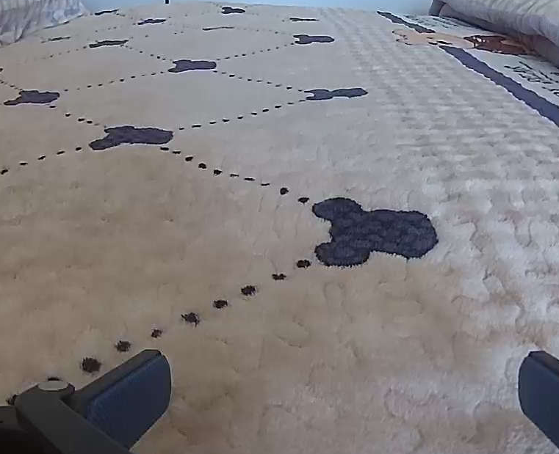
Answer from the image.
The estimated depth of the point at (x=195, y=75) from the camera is 584 mm.
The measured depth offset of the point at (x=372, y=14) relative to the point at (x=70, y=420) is 998 mm.
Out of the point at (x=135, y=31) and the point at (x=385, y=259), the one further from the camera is the point at (x=135, y=31).
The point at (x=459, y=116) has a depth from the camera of 417 mm.
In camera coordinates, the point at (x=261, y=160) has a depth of 334 mm.
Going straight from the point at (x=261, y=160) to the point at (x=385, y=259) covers 131 mm.
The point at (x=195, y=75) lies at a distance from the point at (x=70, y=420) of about 545 mm.
